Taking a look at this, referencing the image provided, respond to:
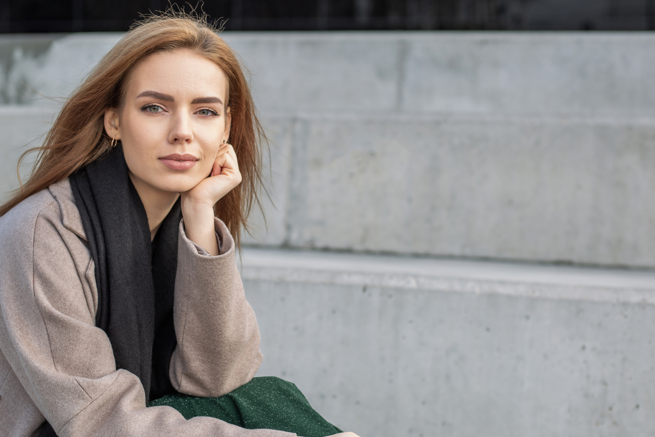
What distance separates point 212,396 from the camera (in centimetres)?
181

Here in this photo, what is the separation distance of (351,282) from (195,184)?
1174mm

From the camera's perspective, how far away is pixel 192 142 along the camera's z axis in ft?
5.64

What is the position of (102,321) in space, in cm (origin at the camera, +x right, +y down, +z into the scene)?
(-51, 24, 157)

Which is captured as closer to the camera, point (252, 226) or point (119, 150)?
point (119, 150)

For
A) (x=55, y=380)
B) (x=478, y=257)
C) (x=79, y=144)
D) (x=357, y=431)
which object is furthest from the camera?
(x=478, y=257)

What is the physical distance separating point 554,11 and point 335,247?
16.7 ft

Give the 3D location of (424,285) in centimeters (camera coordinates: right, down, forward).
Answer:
(39, 27, 280)

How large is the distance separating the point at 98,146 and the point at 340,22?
665 cm

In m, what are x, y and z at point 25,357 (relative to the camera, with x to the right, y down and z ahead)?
(-0.62, 0.29, 1.42)

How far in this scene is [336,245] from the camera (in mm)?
3472

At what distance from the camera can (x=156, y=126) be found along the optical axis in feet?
5.52

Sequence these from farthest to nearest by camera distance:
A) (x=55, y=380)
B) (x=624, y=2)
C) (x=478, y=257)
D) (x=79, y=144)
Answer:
1. (x=624, y=2)
2. (x=478, y=257)
3. (x=79, y=144)
4. (x=55, y=380)

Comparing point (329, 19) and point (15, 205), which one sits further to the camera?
point (329, 19)

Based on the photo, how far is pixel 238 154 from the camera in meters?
2.04

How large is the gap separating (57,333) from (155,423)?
0.92 ft

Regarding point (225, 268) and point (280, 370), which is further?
point (280, 370)

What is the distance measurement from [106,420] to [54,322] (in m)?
0.24

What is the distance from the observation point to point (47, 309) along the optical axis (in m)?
1.42

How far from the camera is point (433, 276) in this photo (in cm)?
281

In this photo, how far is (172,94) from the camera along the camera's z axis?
1679mm

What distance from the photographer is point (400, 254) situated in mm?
3468

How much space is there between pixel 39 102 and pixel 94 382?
4249mm
